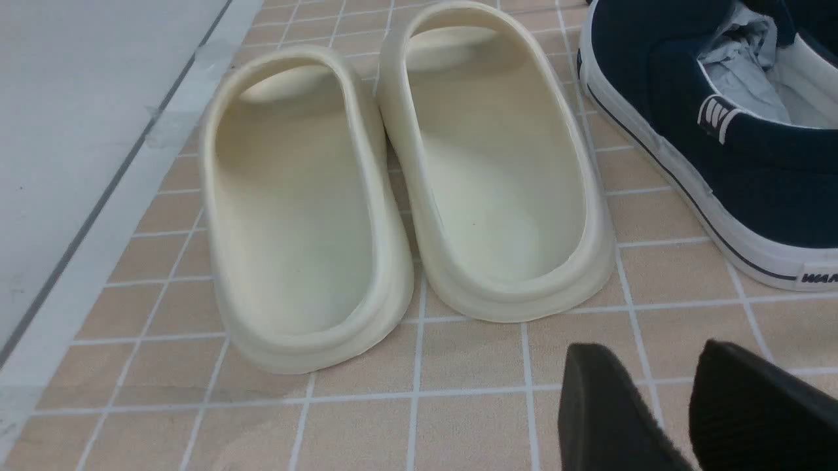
Camera-to-shoe at pixel (312, 263) range?
About 297 mm
Does the shoe at pixel (312, 263) fit in 200 mm of space side to side?
Yes
